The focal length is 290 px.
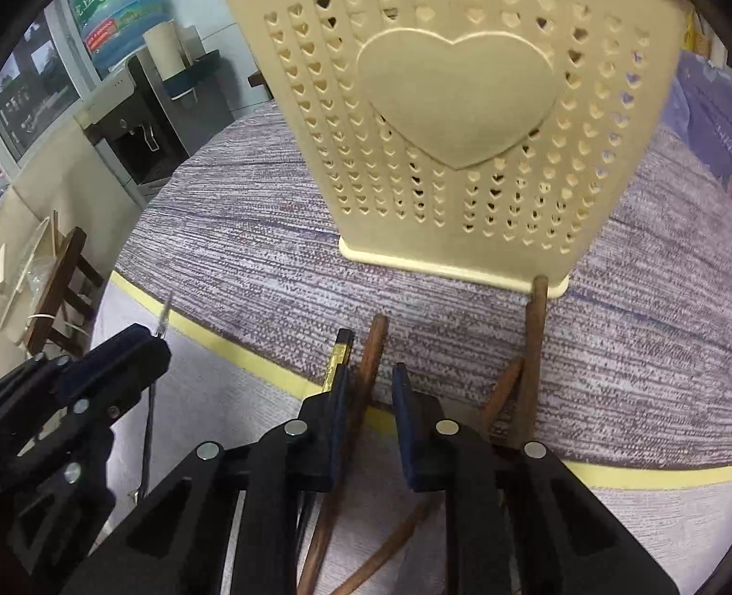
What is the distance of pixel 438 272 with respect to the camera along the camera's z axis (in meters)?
0.148

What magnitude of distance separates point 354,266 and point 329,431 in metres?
0.102

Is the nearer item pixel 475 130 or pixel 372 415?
pixel 475 130

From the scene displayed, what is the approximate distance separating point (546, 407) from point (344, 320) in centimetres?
10.8

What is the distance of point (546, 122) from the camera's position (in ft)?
0.198

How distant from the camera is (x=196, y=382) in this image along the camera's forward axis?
146mm

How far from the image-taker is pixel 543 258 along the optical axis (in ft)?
0.370

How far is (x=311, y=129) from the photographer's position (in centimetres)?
9.4

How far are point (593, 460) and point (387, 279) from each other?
5.62 inches

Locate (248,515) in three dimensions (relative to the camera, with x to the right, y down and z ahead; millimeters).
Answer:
(-25, 46, 45)

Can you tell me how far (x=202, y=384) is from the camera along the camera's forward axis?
0.144 m

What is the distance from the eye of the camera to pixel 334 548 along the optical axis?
3.61 inches

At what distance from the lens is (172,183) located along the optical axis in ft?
0.935

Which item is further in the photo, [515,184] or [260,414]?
[260,414]

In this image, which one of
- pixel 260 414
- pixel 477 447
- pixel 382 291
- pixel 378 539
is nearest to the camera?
pixel 477 447

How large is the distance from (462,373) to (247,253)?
0.154 m

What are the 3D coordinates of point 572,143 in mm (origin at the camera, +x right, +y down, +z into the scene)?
(62, -46, 62)
